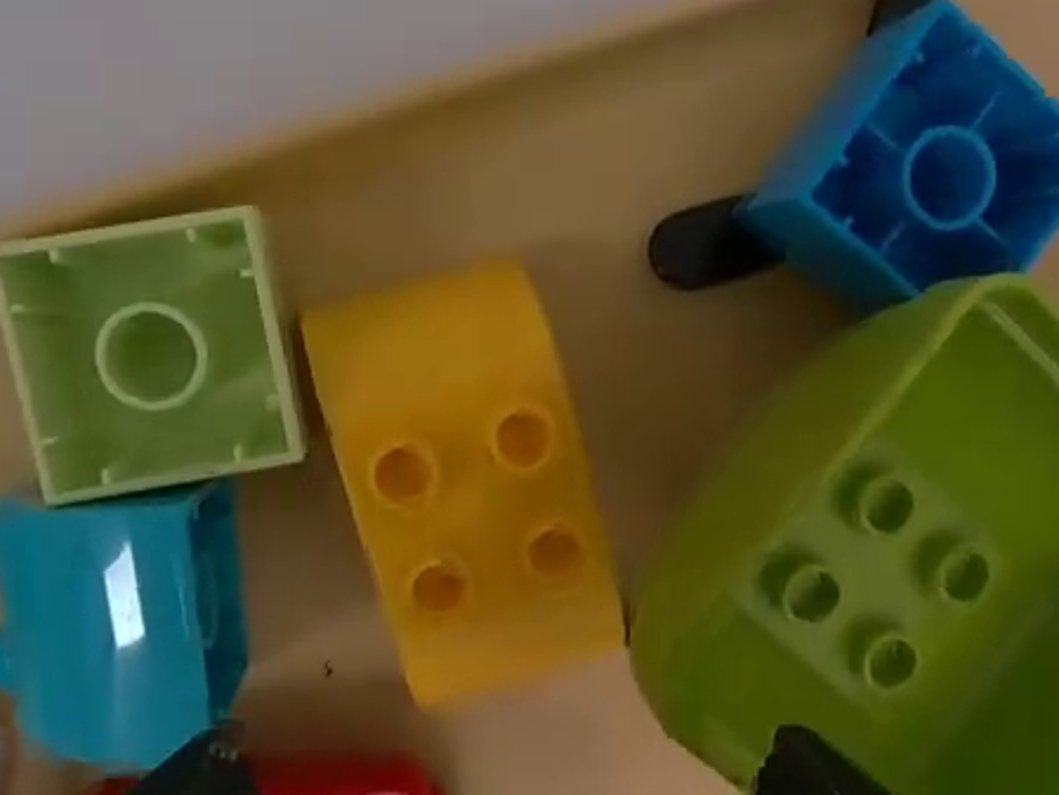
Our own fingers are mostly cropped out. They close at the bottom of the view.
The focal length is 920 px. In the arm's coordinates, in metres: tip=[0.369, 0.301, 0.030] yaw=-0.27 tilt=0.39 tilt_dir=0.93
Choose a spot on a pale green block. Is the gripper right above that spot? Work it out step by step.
Pale green block: at (149, 352)
Going straight down, the gripper lands at: (468, 672)
Offset right in the image: about -0.041 m
Offset up in the image: about 0.044 m
Image right, in the arm's axes = (cos(yaw), sin(yaw)) = (cos(-0.27), sin(-0.27)) = (0.964, -0.267)
Image up, in the arm's axes = (-sin(yaw), cos(yaw)) = (0.267, 0.964)
Move = offset right * image right + offset up * image up = -0.041 * (0.964, -0.267) + 0.044 * (0.267, 0.964) = (-0.028, 0.053) m
New position = tip + move = (0.369, 0.301) + (-0.028, 0.053) = (0.341, 0.354) m
Distance to move = sqrt((-0.028)^2 + 0.053^2) = 0.060 m
Lined up (within 0.02 m)? 0.060 >= 0.02, so no
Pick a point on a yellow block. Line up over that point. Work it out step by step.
Yellow block: at (475, 482)
Going straight down, the gripper lands at: (468, 672)
Offset right in the image: about 0.001 m
Offset up in the image: about 0.026 m
Image right, in the arm's axes = (cos(yaw), sin(yaw)) = (cos(-0.27), sin(-0.27)) = (0.964, -0.267)
Image up, in the arm's axes = (-sin(yaw), cos(yaw)) = (0.267, 0.964)
Move = offset right * image right + offset up * image up = 0.001 * (0.964, -0.267) + 0.026 * (0.267, 0.964) = (0.008, 0.025) m
New position = tip + move = (0.369, 0.301) + (0.008, 0.025) = (0.377, 0.326) m
Distance to move = sqrt(0.008^2 + 0.025^2) = 0.026 m
Lined up already (within 0.02 m)? 0.026 >= 0.02, so no
